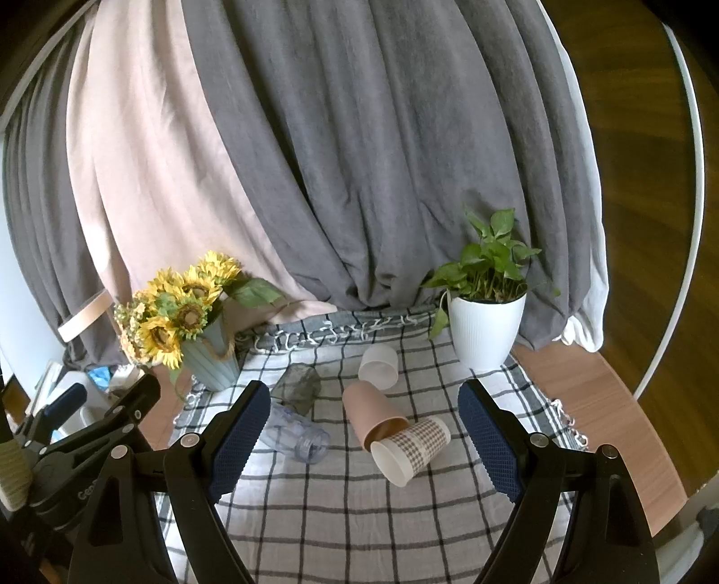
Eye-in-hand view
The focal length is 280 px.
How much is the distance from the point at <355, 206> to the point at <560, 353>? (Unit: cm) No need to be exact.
around 51cm
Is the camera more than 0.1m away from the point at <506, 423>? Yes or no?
no
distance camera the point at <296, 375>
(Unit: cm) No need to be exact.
around 46cm
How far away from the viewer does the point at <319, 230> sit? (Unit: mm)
around 507mm
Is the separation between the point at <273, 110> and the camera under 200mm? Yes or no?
no
